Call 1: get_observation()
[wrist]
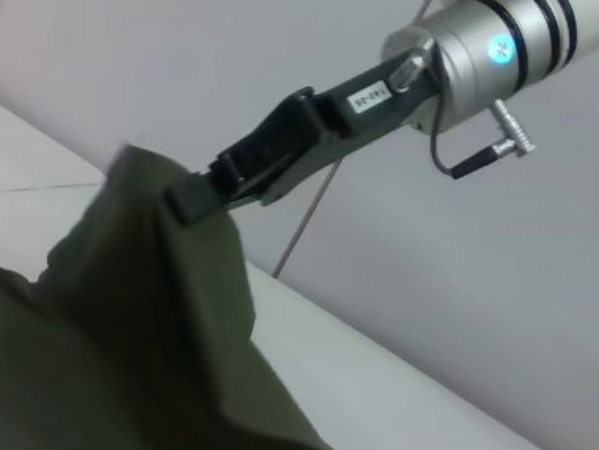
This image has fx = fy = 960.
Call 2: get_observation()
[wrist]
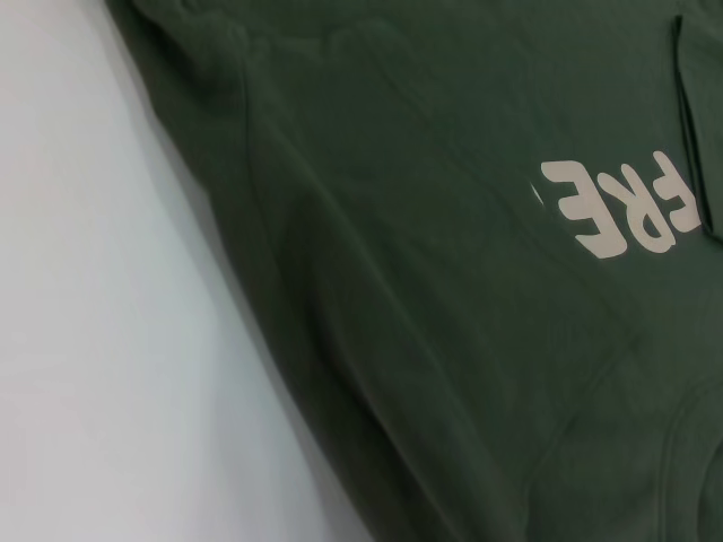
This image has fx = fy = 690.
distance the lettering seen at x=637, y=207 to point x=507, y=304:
12 centimetres.
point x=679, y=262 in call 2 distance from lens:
35 centimetres.
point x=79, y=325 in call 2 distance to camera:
20 centimetres.
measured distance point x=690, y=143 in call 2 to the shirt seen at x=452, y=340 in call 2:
24 centimetres.
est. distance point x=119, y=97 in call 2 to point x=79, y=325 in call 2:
9 centimetres.
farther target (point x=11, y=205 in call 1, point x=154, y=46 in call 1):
Point x=154, y=46 in call 1.
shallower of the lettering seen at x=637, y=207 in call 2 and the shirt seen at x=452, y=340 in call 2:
The shirt.
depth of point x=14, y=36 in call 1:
95 centimetres.
